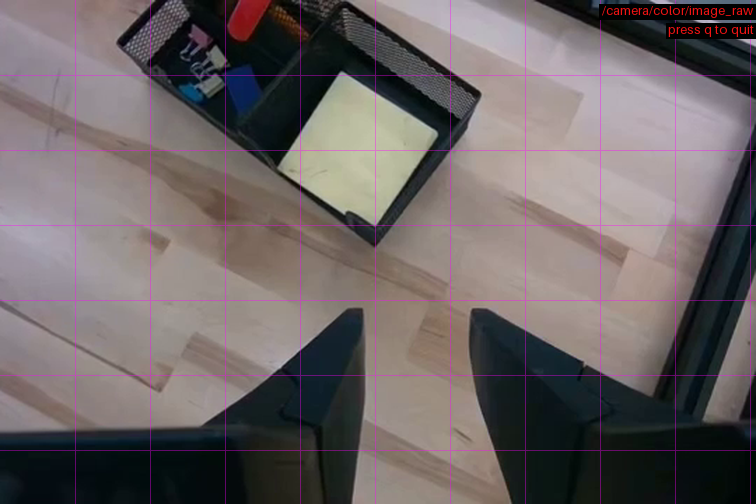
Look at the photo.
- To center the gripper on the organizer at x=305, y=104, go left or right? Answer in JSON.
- {"value": "left"}
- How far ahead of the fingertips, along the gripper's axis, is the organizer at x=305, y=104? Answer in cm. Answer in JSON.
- {"value_cm": 21.4}
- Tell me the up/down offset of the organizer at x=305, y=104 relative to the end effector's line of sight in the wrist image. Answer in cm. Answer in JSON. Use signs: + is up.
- {"up_cm": 4.0}
